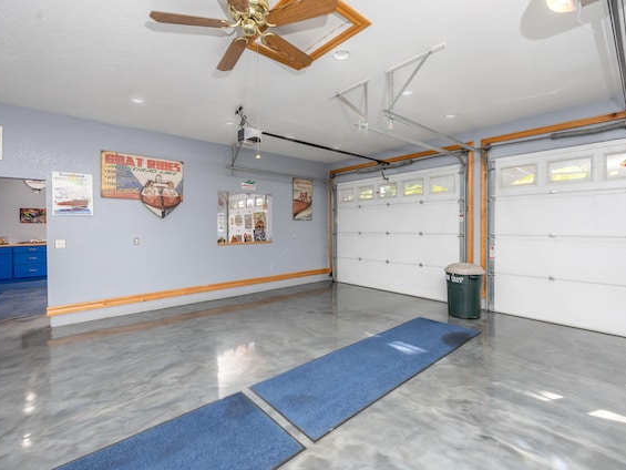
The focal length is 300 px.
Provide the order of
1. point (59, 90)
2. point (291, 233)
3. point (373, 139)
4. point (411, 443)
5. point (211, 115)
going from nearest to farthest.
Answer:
point (411, 443) < point (59, 90) < point (211, 115) < point (373, 139) < point (291, 233)

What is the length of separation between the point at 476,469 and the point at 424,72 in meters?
3.59

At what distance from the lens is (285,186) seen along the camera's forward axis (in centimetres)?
719

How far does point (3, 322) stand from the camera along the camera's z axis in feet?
15.2

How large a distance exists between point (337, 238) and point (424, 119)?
394cm

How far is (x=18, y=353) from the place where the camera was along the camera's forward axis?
3.49 metres

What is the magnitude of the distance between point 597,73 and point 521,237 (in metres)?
2.39

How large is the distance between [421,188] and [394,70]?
3383 mm

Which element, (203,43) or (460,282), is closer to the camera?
(203,43)

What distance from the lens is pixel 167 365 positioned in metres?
3.20

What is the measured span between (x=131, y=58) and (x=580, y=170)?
5.96m

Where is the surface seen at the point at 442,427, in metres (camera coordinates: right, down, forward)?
(0.95, 1.42, 2.23)

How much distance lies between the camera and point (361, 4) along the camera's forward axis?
2305mm

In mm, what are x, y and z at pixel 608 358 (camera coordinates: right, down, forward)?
(3301, 1384, 3423)

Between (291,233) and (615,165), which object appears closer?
(615,165)

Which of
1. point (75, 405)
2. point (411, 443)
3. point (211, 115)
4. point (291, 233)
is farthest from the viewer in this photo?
point (291, 233)

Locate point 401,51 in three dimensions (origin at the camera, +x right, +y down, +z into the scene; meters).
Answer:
(0.86, -1.79, 2.95)

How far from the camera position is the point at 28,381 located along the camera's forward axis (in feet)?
9.27

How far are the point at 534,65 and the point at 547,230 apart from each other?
2.58m

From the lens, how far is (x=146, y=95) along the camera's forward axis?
3815mm

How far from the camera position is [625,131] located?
4.08m

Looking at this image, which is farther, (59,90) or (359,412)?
(59,90)

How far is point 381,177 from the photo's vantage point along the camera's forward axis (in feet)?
23.0
